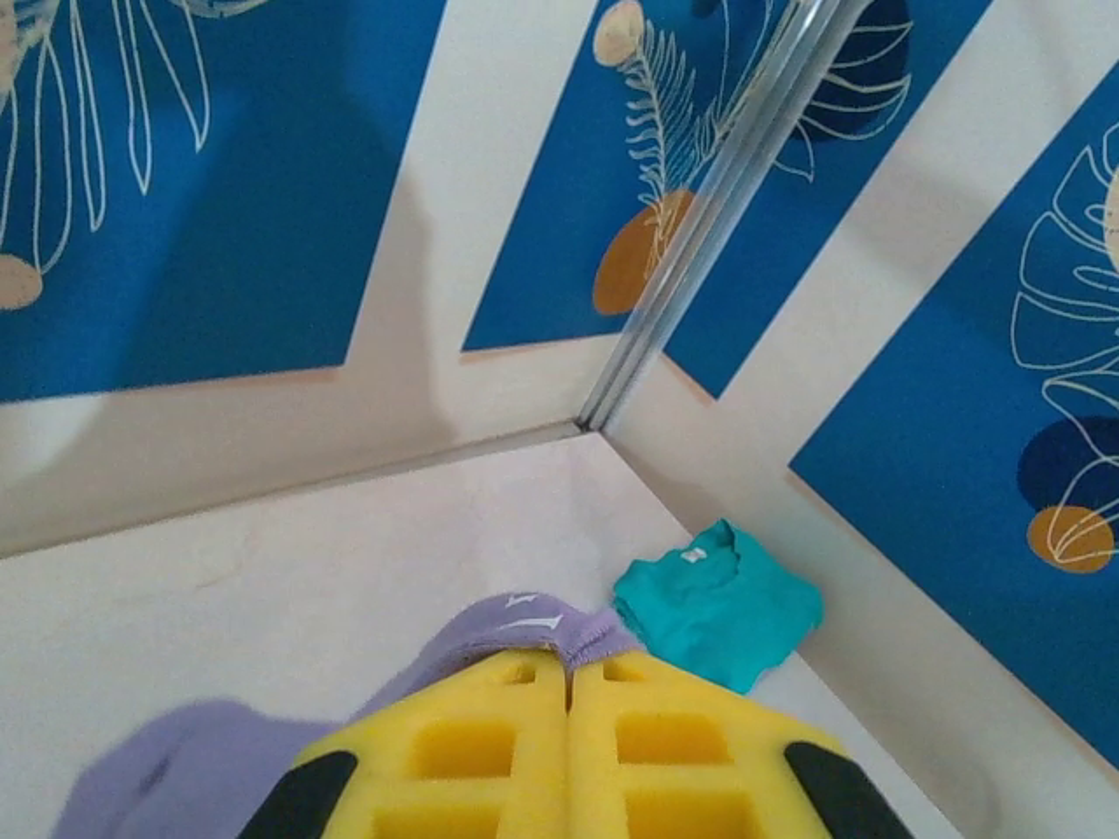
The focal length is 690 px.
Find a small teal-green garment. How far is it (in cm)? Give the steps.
Pixel: (717, 610)
Opposite edges: (660, 561), (783, 659)
Span in the image = √((783 − 660)² + (659 − 561)²) = 157 px
Real span ≈ 15.0 cm
Depth = focal length × real span / span in the image = 690 × 15.0 / 157 = 65.9 cm
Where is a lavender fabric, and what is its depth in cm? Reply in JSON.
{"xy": [193, 776], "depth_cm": 41.8}
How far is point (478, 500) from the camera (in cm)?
71.0
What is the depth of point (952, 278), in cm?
62.2
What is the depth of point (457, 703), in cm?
7.3
